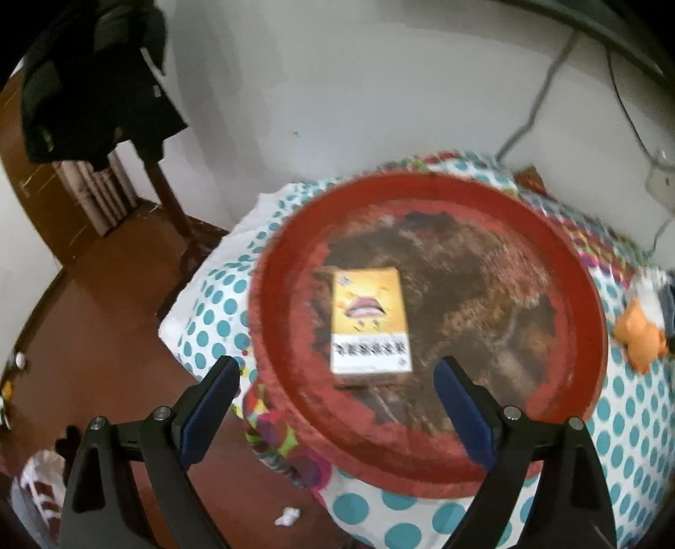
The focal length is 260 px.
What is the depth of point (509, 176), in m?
0.309
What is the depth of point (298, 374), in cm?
18.8
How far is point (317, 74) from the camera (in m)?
0.398
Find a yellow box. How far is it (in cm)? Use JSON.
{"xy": [368, 321], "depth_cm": 17.7}
